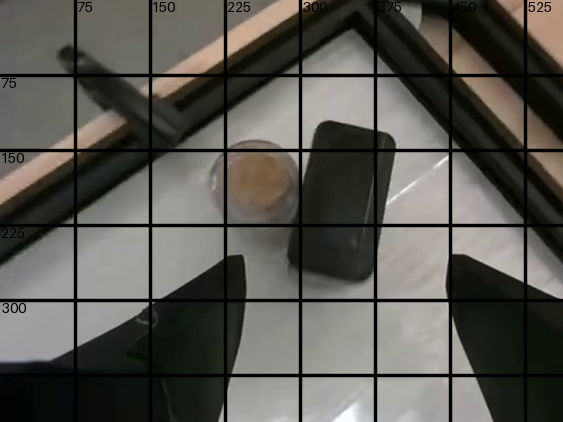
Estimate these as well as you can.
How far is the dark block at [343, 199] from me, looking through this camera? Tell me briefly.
Roughly 15.3 cm from the viewpoint.

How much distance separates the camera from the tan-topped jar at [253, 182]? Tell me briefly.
Around 17.9 cm.

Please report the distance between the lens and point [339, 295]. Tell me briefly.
22.3 cm from the camera.

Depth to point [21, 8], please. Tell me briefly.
I'd say 112.5 cm.

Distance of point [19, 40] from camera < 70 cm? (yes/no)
No

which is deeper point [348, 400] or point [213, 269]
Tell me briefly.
Point [348, 400] is more distant.

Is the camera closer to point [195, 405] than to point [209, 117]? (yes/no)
Yes

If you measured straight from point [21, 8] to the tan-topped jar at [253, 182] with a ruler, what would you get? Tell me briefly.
That's roughly 126.9 cm.

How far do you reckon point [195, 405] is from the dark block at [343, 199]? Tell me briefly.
Close to 9.6 cm.

